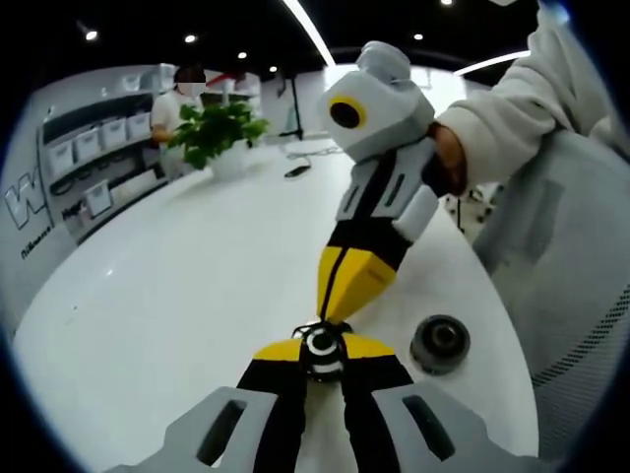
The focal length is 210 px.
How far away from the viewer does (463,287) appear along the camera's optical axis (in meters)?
0.163

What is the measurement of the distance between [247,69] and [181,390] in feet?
17.155

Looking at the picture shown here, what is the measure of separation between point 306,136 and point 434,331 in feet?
10.751

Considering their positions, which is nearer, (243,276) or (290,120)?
(243,276)

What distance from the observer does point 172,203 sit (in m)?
0.524

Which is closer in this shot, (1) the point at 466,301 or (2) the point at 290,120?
(1) the point at 466,301

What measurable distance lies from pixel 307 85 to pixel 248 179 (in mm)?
4887

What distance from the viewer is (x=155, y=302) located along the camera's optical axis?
0.587 feet

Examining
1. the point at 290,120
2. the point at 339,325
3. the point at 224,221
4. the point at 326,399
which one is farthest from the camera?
the point at 290,120

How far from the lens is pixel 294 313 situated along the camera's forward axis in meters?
0.165

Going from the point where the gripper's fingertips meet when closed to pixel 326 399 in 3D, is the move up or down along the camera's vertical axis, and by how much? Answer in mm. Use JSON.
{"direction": "down", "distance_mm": 38}

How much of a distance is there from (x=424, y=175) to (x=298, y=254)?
0.164 meters

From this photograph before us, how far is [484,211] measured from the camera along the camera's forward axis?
68.98 inches

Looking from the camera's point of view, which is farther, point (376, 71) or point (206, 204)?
point (206, 204)

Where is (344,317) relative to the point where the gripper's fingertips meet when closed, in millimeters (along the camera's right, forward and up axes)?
(11, 1, 14)

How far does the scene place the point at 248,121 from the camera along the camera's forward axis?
1.890ft

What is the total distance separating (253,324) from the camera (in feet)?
0.515

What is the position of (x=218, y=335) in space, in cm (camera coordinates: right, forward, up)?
(-8.5, 14.7, -7.8)

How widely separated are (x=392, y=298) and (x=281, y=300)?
9.8 cm

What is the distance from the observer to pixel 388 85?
0.105 meters

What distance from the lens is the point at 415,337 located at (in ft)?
0.382

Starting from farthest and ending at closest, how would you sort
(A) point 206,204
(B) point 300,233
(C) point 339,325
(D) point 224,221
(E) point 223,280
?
1. (A) point 206,204
2. (D) point 224,221
3. (B) point 300,233
4. (E) point 223,280
5. (C) point 339,325

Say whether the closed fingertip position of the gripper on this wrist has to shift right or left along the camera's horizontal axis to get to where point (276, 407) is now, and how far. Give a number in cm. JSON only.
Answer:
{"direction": "left", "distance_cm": 1.7}

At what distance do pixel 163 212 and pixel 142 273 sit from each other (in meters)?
0.321

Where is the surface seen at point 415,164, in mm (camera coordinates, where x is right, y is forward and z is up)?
(59, 113, 48)

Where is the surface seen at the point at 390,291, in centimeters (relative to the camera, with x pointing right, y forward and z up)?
(6.3, 17.5, -4.4)

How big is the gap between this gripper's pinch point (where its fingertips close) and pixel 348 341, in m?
0.019
